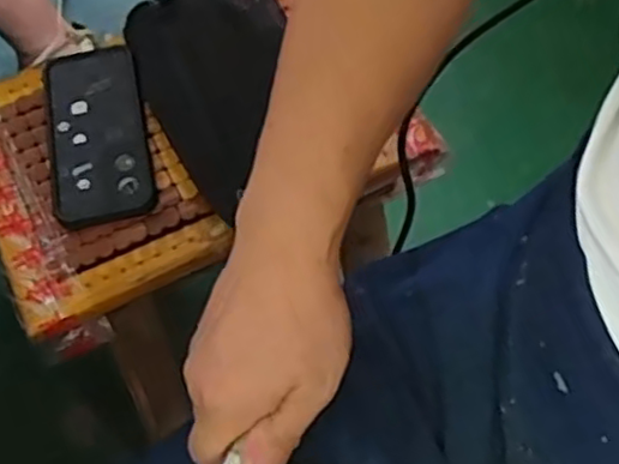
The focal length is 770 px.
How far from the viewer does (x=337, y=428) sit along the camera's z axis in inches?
16.00

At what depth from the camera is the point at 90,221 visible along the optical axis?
585mm

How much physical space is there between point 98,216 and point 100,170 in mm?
41

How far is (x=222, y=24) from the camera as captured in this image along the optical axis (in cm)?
61.6

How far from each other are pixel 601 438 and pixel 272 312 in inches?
5.87

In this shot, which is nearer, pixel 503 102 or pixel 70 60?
pixel 70 60

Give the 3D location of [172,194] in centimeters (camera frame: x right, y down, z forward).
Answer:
(-11.0, -3.0, 61.0)

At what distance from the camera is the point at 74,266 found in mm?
579

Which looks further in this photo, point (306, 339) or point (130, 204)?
point (130, 204)

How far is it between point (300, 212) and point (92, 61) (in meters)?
0.369

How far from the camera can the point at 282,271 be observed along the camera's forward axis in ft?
1.185

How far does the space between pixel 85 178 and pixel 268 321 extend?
305mm

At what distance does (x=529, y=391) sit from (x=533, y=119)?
36.77 inches

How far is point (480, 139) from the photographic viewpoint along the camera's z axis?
121.3 centimetres

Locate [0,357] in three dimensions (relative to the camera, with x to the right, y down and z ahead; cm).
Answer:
(-47.0, 19.2, 114.3)

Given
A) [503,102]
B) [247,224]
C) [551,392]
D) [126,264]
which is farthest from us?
[503,102]

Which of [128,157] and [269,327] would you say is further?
[128,157]

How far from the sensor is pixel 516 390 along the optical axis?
385 mm

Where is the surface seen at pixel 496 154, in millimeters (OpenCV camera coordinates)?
(294, -123, 1233)

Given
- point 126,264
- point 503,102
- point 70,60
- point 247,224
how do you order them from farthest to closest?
1. point 503,102
2. point 70,60
3. point 126,264
4. point 247,224

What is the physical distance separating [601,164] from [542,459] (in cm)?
13.9

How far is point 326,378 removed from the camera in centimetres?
36.1

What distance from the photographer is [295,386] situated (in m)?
0.357
